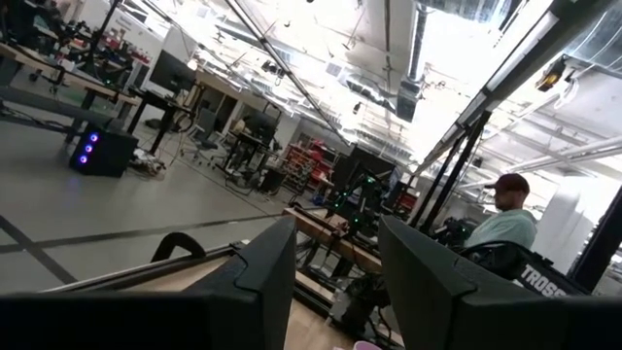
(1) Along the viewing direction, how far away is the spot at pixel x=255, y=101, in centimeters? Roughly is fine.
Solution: 562 centimeters
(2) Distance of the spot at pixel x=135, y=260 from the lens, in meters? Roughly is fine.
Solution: 2.20 meters
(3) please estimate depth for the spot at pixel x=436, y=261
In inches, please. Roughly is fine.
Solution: 3 inches
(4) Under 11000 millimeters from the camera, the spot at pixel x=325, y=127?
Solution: yes
